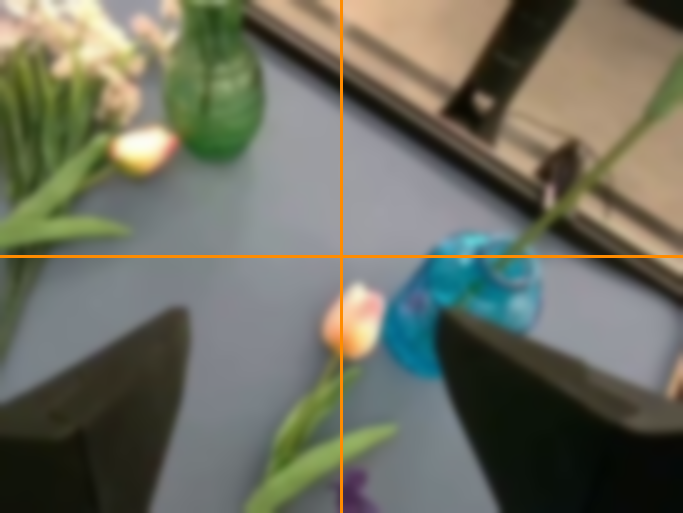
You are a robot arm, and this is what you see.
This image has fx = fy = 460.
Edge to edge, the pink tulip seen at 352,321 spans 35 millimetres.
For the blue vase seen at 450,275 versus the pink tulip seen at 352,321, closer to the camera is the blue vase.
